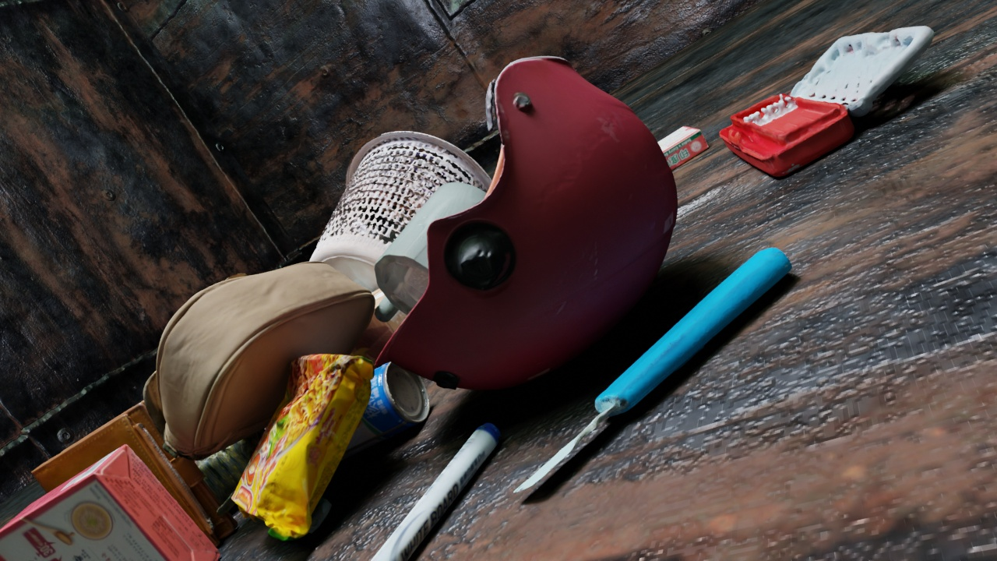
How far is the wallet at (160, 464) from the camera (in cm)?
57.2
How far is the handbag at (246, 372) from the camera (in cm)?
60.2
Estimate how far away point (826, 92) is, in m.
0.616
